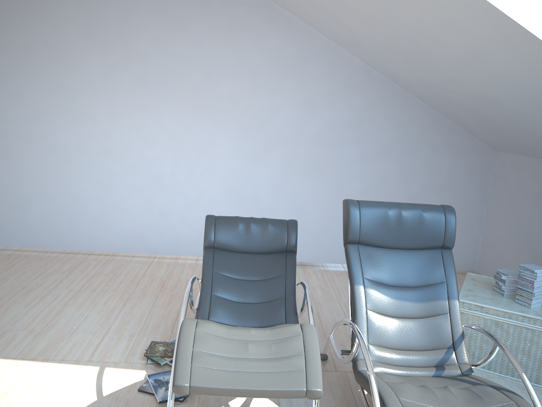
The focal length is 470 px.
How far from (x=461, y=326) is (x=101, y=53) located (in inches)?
173

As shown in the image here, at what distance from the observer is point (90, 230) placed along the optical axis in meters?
5.44

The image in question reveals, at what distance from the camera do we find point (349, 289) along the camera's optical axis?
3045mm

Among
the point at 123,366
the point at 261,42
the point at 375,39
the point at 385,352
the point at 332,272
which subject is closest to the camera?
the point at 385,352

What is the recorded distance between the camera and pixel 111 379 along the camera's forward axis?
3.09 meters

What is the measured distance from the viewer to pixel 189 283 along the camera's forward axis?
3.04 m

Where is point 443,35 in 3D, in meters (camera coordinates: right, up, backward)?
(1.14, 1.11, -3.10)

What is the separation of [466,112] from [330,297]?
2.25 metres

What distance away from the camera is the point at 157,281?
481cm

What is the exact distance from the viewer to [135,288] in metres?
4.59

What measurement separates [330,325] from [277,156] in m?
2.08

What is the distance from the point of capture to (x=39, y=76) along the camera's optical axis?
5074 mm

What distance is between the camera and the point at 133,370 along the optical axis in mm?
3199

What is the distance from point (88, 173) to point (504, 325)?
438 cm

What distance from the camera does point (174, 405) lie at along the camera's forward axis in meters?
2.86

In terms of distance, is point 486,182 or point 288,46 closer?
point 288,46

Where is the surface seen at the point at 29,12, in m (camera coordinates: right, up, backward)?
(-2.54, 2.00, -4.94)

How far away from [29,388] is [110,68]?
11.2 feet

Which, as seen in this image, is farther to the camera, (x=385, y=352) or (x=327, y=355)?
(x=327, y=355)

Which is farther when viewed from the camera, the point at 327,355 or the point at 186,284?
the point at 186,284

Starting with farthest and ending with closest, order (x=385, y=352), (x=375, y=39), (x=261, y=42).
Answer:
1. (x=261, y=42)
2. (x=375, y=39)
3. (x=385, y=352)

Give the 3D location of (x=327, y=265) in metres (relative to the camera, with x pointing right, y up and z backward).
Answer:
(0.68, -0.75, -5.64)

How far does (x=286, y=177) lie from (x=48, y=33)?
2.98 metres
